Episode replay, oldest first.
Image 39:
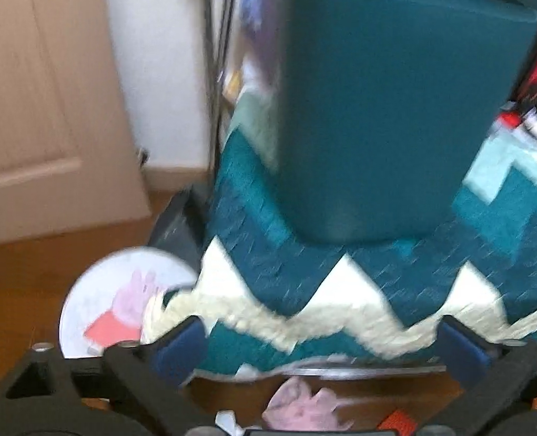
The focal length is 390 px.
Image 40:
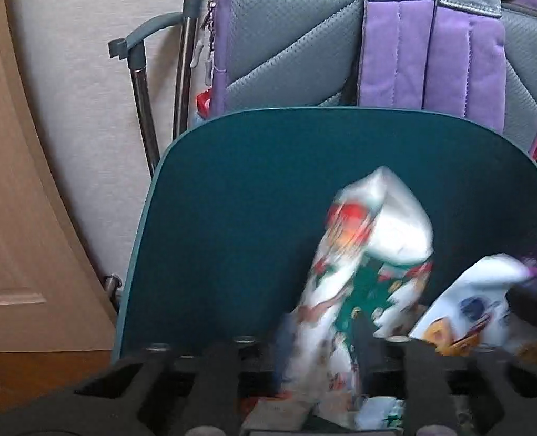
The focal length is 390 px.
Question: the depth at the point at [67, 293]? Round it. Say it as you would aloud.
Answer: sixty-nine centimetres

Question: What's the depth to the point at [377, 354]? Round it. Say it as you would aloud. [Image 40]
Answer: ten centimetres

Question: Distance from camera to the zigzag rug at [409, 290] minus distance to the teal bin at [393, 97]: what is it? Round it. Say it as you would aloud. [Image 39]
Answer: twelve centimetres

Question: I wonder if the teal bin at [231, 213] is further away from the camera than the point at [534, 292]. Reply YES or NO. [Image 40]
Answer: YES

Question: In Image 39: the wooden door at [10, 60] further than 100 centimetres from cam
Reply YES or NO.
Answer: NO

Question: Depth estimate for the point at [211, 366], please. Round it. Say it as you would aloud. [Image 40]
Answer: nine centimetres

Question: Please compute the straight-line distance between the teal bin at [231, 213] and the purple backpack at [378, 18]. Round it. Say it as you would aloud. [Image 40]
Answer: seventeen centimetres

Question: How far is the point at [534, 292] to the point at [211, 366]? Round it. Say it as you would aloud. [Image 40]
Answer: thirteen centimetres

